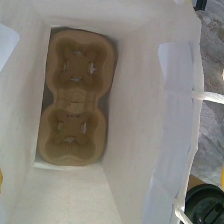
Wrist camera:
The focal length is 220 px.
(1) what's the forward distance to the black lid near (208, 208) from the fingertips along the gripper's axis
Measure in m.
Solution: ~0.160 metres.
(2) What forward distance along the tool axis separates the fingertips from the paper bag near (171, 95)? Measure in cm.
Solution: ~8.2 centimetres.
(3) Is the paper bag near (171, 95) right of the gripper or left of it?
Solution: Right.
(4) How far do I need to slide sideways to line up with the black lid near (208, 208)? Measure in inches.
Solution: Right 6.1 inches.
